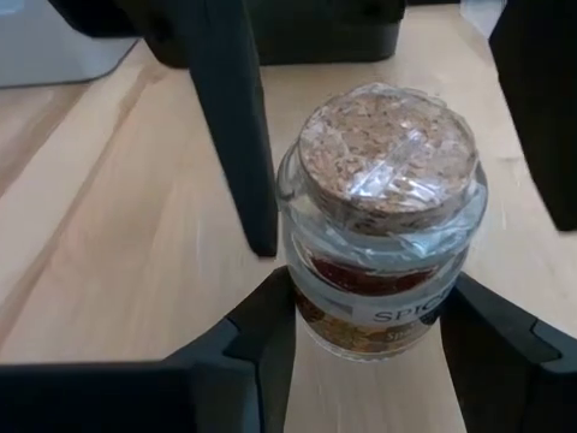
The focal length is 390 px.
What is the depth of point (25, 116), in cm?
28.4
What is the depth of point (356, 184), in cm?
6.7
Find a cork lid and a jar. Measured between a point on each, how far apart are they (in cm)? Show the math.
Cork lid: pixel (388, 155), depth ~ 7.0 cm
Jar: pixel (384, 182), depth ~ 6.7 cm
Gap in the image plane ~ 0.5 cm
Depth gap = 7.0 - 6.7 = 0.3 cm
Total distance = sqrt(gap in the image plane**2 + depth gap**2) = sqrt(0.5**2 + 0.3**2) = 0.6 cm
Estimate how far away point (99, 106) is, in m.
0.292
